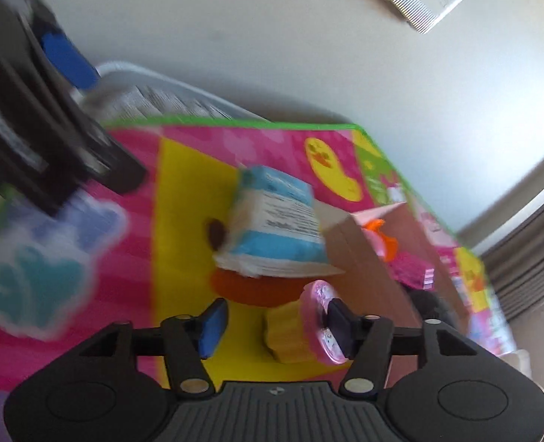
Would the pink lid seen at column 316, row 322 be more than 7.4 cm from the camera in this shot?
Yes
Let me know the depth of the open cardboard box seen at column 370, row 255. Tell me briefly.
Estimated at 20.9 cm.
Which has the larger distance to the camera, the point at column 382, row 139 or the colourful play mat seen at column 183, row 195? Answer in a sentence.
The point at column 382, row 139 is farther.
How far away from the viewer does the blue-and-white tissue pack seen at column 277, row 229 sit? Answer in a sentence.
I'd estimate 19.5 cm.
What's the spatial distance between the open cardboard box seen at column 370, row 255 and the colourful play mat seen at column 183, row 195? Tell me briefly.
Just about 15.0 cm.
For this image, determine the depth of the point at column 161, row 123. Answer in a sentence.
Its depth is about 22.8 cm.
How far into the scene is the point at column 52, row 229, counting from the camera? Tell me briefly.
Close to 11.8 cm.
